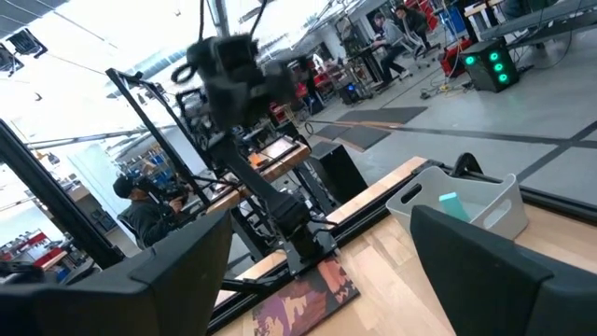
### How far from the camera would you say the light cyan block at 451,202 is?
Looking through the camera, the light cyan block at 451,202 is about 0.52m away.

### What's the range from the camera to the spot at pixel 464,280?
The spot at pixel 464,280 sits 0.08m from the camera.

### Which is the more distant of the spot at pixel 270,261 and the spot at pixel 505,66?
Of the spot at pixel 270,261 and the spot at pixel 505,66, the one sitting further away is the spot at pixel 505,66.

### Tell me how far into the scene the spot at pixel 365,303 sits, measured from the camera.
Seen from the camera, the spot at pixel 365,303 lies at a depth of 0.51m.

